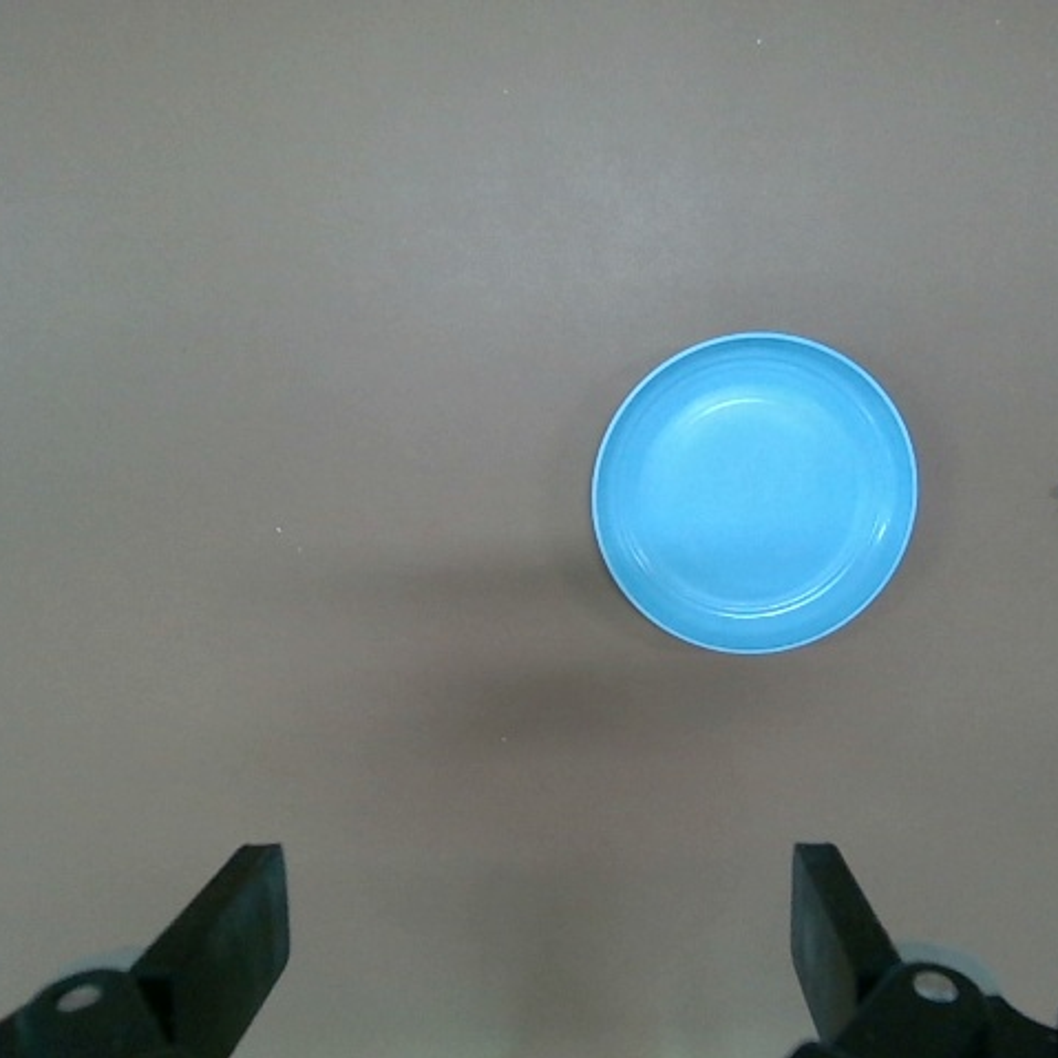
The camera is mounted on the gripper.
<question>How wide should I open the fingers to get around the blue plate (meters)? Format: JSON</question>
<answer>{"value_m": 0.195}</answer>
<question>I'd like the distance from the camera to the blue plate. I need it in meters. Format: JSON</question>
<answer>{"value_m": 0.536}</answer>
